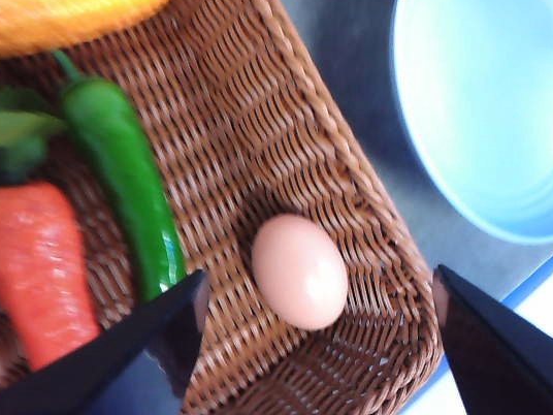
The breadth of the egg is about 4.3 centimeters.
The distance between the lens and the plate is 37.4 centimeters.
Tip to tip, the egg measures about 6.0 centimeters.
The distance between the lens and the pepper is 20.9 centimeters.
